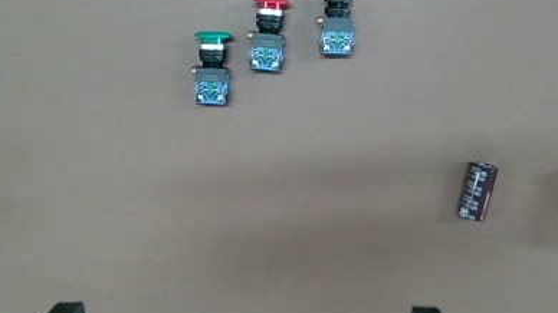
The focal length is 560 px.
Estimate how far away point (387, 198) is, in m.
0.635
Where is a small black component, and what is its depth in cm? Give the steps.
Location: (478, 188)
Endpoints: (470, 220), (483, 164)
Size in pixels = √((483 − 470)² + (220 − 164)²) = 57 px
Real size ≈ 6.3 cm
Distance from the camera = focal length × real size / size in pixels = 560 × 6.3 / 57 = 61.9 cm
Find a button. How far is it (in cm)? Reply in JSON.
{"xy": [213, 68], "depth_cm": 60.5}
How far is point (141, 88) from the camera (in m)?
0.630
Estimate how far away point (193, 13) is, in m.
0.618
